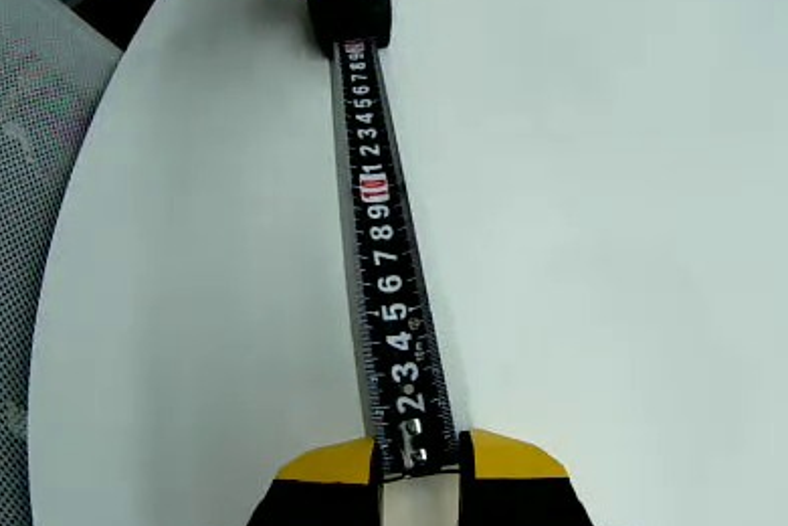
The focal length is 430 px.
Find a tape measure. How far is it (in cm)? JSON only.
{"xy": [399, 353], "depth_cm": 12.9}
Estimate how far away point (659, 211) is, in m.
0.159
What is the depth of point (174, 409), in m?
0.131
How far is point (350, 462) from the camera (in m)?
0.085
